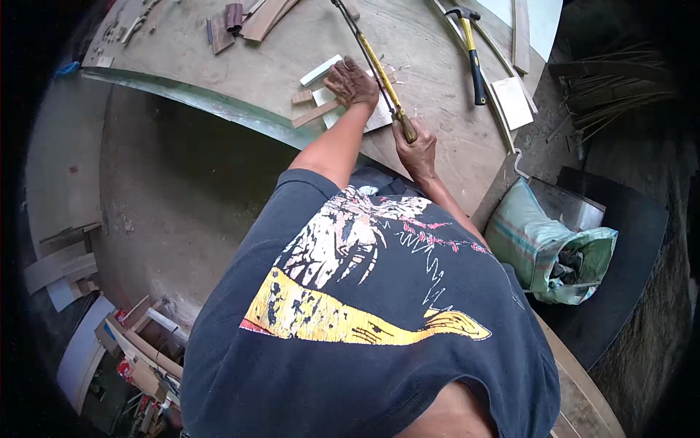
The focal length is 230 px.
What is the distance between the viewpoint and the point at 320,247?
169 mm

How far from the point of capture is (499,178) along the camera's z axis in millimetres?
1274

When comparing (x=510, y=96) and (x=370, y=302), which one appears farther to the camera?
(x=510, y=96)

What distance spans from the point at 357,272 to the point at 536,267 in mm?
1101

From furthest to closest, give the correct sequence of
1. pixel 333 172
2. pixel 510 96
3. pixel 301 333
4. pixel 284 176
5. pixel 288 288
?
pixel 510 96 → pixel 333 172 → pixel 284 176 → pixel 288 288 → pixel 301 333

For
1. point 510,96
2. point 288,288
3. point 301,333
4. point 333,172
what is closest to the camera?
point 301,333

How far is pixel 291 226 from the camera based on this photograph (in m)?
0.17

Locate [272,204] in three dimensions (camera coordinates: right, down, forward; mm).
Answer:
(-83, -20, 194)

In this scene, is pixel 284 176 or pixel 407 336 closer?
pixel 407 336

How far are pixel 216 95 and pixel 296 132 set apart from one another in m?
0.27

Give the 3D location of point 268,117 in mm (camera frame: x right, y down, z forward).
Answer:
(-226, -263, 458)

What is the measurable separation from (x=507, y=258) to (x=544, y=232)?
0.860ft

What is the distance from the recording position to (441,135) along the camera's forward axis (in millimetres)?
458

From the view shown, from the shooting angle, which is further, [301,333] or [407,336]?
[407,336]

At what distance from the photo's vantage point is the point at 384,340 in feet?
0.46

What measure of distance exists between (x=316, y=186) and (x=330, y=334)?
14.2 centimetres

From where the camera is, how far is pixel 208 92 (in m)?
0.41

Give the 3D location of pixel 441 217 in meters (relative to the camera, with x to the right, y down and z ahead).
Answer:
(0.100, -0.012, 0.273)

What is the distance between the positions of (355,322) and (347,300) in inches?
0.62

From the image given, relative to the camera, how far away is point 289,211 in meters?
0.18

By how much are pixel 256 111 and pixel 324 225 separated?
1.492 ft

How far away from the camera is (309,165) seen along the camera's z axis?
0.23m

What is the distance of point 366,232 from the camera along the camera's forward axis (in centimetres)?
17.8
